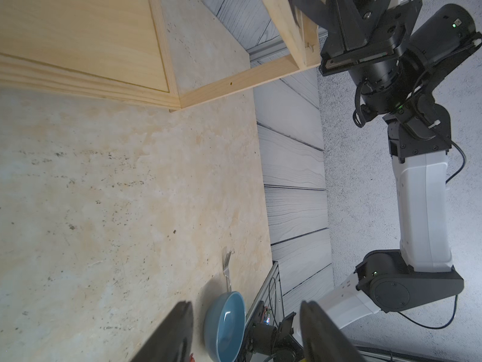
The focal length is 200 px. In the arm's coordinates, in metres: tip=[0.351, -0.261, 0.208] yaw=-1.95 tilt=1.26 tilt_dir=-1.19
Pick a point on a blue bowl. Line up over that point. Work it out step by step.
Blue bowl: at (231, 328)
Spot straight below the gripper: (35, 281)
Offset right in the image ≈ 0.322 m
Offset up in the image ≈ -0.126 m
Image right, in the arm's axes = (cos(yaw), sin(yaw)) = (cos(-1.95), sin(-1.95)) = (-0.370, -0.929)
Image up, in the arm's axes = (-sin(yaw), cos(yaw)) = (0.929, -0.370)
Move = offset right · image right + offset up · image up = 0.322 · (-0.370, -0.929) + (-0.126) · (0.929, -0.370) = (-0.236, -0.253) m
Goal = tip + move = (0.351, -0.261) + (-0.236, -0.253) = (0.115, -0.514) m
Distance to move = √((-0.236)² + (-0.253)²) = 0.346 m
Already lined up (within 0.02 m)? 0.346 ≥ 0.02, so no
